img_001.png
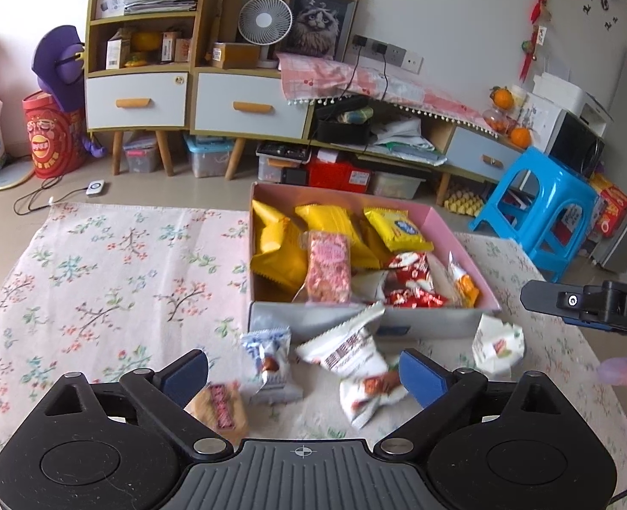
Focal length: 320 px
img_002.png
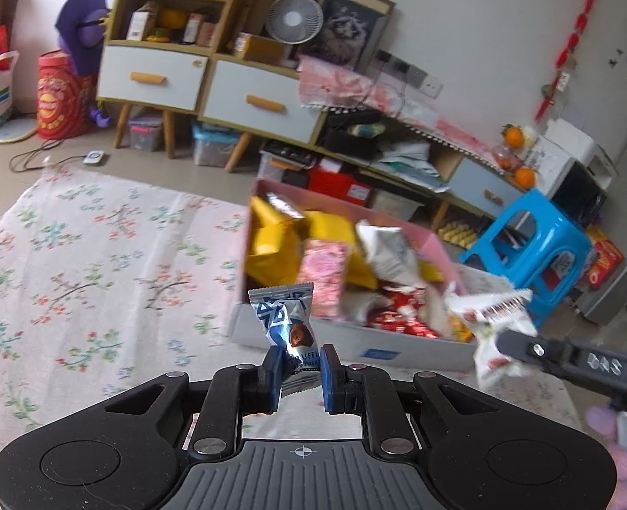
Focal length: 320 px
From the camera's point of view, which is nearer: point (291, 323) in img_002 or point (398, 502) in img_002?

point (398, 502) in img_002

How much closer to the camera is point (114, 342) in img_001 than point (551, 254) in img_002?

66.6cm

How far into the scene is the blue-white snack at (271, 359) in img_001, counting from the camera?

22.7cm

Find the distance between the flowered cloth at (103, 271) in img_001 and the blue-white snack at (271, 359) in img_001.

20.2cm

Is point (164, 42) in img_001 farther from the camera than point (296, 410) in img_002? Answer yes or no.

yes

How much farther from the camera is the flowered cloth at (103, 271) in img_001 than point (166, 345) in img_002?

6.3cm

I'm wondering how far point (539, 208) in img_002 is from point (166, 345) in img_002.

121.8cm

